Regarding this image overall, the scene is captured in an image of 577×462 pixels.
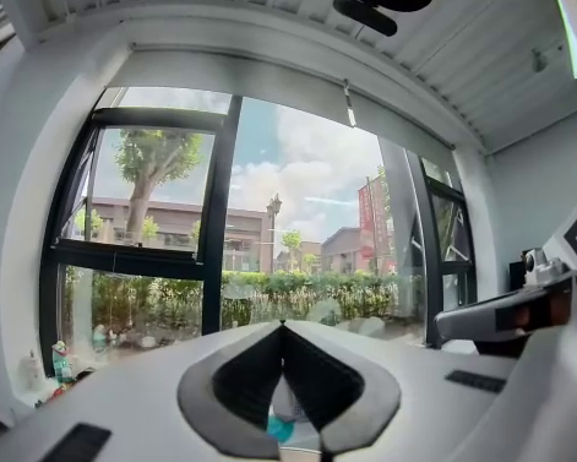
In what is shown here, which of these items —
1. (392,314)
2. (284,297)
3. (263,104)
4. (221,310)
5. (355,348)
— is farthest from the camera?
(392,314)

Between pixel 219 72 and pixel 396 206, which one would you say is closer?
pixel 219 72

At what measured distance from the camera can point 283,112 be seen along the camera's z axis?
107.7 centimetres

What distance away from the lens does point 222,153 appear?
86.8 cm

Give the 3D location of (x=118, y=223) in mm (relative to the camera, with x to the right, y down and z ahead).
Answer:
(-839, -36, 707)

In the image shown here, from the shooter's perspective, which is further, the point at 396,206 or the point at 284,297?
the point at 396,206

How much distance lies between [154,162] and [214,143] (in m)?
0.345

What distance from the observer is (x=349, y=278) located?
3.529 ft

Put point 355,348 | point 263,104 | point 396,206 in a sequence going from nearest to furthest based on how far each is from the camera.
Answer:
point 355,348 < point 263,104 < point 396,206

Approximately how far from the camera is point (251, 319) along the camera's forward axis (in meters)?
0.837

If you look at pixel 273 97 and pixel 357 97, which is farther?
pixel 357 97

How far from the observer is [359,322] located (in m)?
1.059

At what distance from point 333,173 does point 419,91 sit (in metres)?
1.368

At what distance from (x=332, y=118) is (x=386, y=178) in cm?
61.8

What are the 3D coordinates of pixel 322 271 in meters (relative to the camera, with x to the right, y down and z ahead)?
(0.193, 0.227, 1.014)

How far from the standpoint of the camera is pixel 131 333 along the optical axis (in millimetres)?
712

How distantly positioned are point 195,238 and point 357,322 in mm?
1054

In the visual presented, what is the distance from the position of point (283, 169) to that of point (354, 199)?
0.507m

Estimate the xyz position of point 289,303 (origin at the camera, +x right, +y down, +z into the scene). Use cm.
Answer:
(0.8, 37.5, 91.9)

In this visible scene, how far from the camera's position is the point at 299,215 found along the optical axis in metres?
1.009

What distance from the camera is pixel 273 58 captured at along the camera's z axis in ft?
3.446

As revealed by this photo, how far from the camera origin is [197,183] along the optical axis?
87.2cm

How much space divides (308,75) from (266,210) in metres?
1.139
